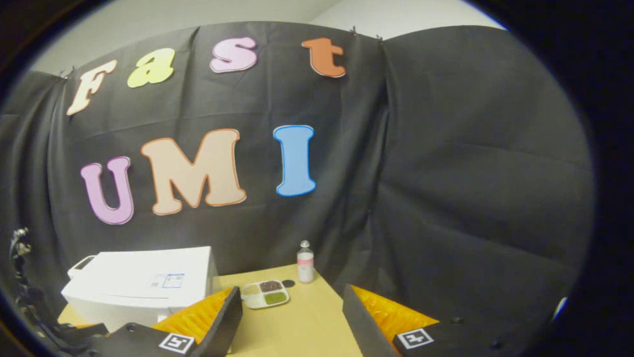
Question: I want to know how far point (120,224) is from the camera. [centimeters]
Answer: 47.4

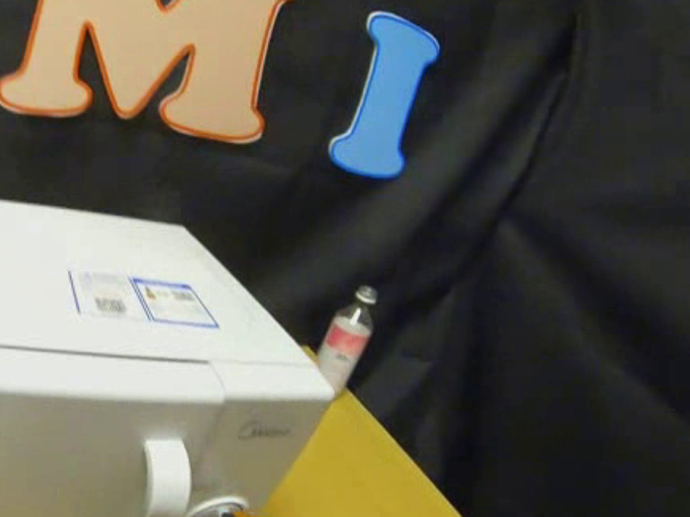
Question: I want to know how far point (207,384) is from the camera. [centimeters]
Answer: 21.2

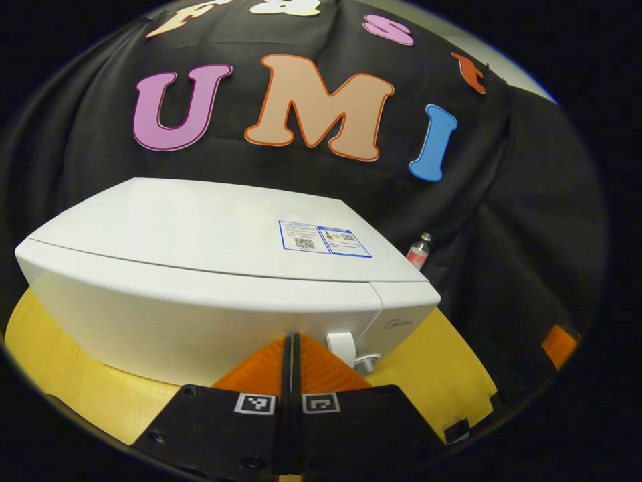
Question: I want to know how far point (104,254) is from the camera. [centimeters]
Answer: 8.7

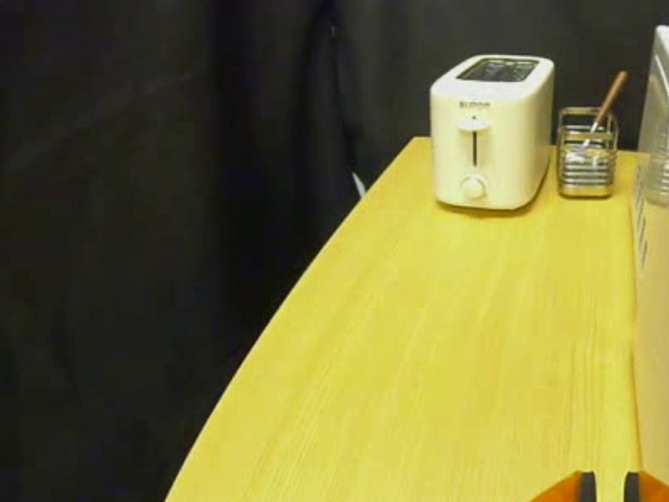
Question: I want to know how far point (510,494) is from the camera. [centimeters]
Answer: 29.5

